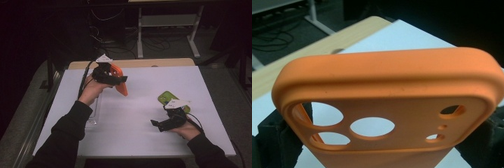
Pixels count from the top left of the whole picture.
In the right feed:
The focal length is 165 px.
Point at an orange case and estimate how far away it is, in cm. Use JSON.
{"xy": [390, 91], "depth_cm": 4.7}
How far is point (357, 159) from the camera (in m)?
0.085
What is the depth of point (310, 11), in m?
1.675
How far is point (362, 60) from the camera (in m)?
0.050
